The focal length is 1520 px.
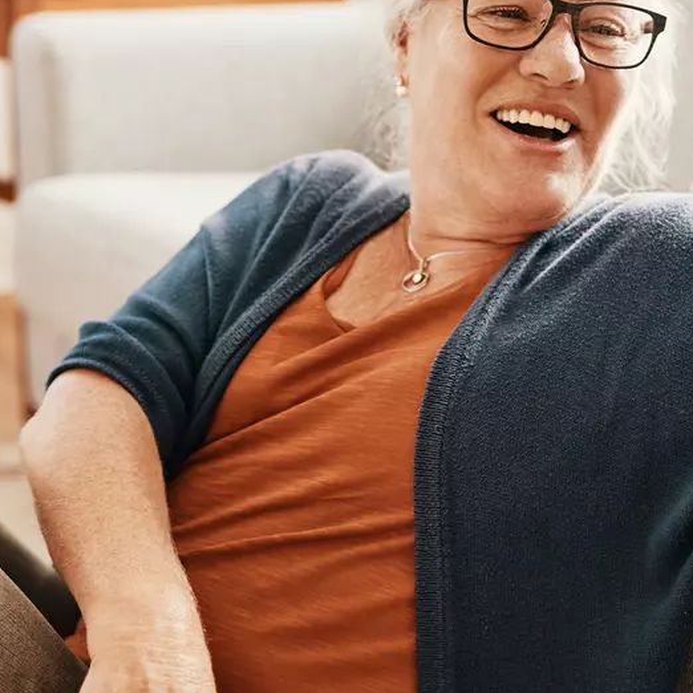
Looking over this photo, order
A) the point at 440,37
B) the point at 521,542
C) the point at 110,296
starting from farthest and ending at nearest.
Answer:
1. the point at 110,296
2. the point at 440,37
3. the point at 521,542

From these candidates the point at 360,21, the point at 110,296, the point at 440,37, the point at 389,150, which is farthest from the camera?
the point at 360,21

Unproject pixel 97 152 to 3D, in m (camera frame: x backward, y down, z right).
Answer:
(-2.21, -0.28, -0.36)

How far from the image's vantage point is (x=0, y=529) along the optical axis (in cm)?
122

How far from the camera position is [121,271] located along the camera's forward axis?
187cm

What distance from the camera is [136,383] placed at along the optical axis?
1.13m

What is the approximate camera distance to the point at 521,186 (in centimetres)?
110

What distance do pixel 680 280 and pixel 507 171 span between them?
0.58 ft

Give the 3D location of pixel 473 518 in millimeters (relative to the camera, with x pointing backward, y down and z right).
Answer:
(-957, 107, 79)

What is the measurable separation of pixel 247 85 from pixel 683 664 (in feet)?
5.02

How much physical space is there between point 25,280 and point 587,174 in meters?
1.23

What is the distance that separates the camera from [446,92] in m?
1.14

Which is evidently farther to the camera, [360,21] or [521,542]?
[360,21]

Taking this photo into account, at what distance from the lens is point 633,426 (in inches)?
36.6

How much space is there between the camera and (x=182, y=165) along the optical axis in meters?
2.27

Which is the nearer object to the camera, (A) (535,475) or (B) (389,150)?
(A) (535,475)

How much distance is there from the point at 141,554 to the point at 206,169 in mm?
1326

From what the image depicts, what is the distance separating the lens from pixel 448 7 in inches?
44.7

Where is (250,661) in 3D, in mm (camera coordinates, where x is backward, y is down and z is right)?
(-1026, 210, -64)

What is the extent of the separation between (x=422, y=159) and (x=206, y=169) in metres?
1.14

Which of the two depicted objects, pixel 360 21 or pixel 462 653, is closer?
pixel 462 653

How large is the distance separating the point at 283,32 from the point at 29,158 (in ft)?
1.42

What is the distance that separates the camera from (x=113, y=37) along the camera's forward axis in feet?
7.18
